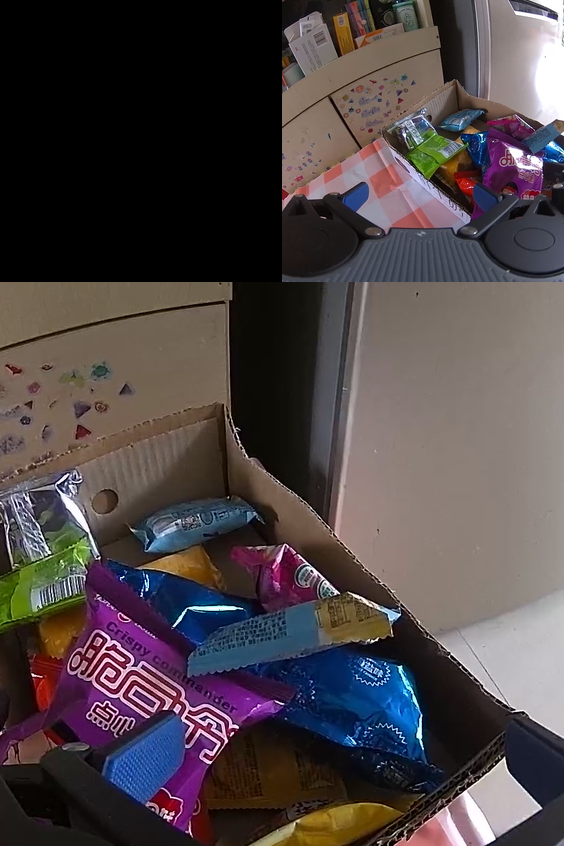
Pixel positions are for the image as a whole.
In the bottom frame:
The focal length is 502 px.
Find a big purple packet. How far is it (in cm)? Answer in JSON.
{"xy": [157, 680], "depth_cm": 16.3}
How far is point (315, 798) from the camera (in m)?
0.219
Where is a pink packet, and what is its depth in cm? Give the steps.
Pixel: (286, 576)
Endpoints: (255, 590), (303, 558)
Span in pixels = √((303 − 255)² + (590 − 558)²) = 58 px
True span ≈ 2.8 cm
Depth = focal length × true span ÷ span in pixels = 502 × 2.8 ÷ 58 = 24.2 cm
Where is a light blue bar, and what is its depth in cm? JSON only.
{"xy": [194, 522], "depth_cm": 29.6}
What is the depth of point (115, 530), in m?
0.328
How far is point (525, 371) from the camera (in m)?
0.369
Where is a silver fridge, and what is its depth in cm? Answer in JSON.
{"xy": [528, 412], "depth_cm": 40.7}
